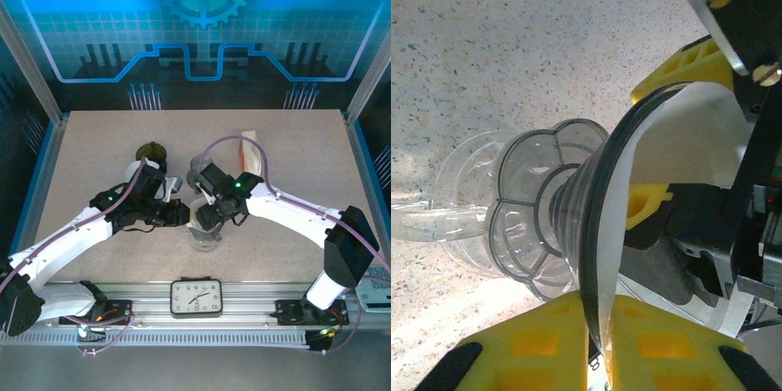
- the depth at the white paper filter at (684,138)?
- about 118 millimeters
- Before grasping the white paper filter at (684,138), what lateral and vertical alignment move is needed?
- right: 31 millimeters, up: 38 millimeters
